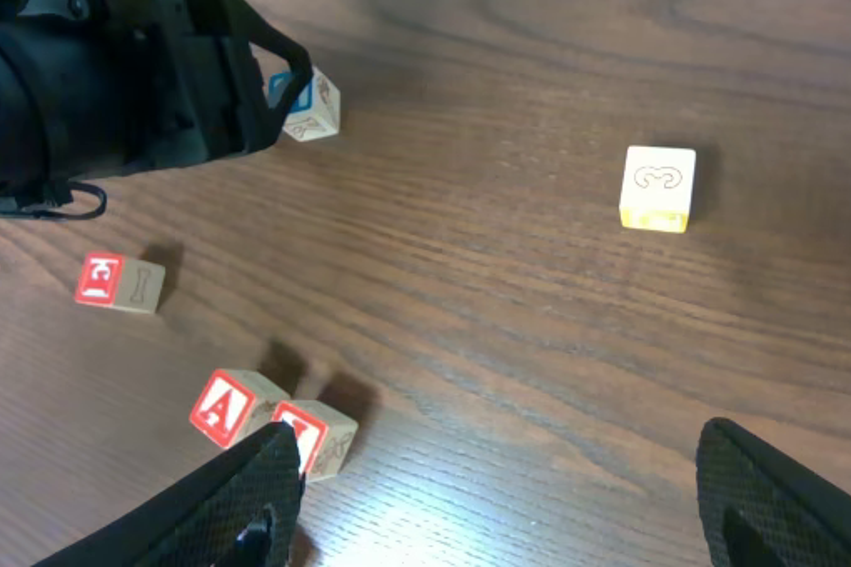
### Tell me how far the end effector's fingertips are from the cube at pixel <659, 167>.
0.181 meters

